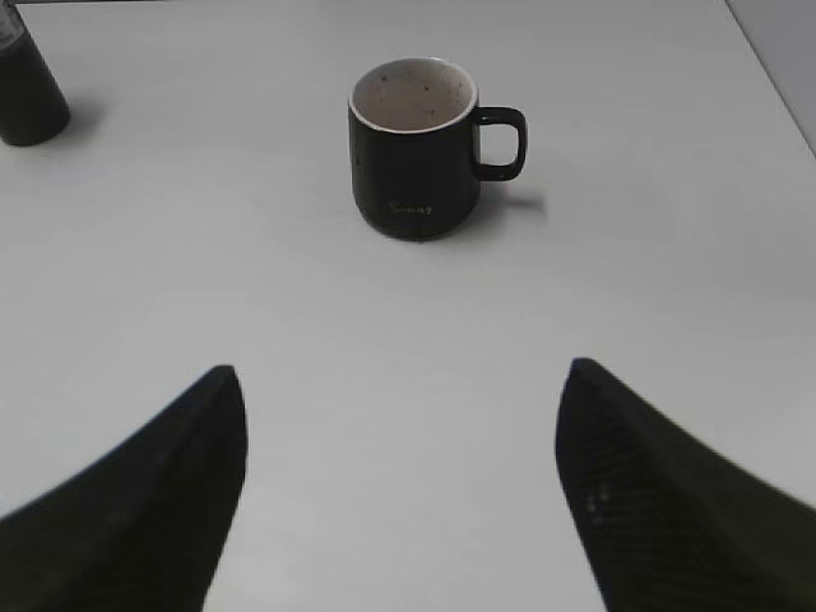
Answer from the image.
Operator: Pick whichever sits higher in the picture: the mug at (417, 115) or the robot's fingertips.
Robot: The mug at (417, 115).
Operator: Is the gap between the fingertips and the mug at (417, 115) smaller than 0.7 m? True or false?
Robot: True.
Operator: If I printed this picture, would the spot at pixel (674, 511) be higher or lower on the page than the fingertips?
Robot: Lower.
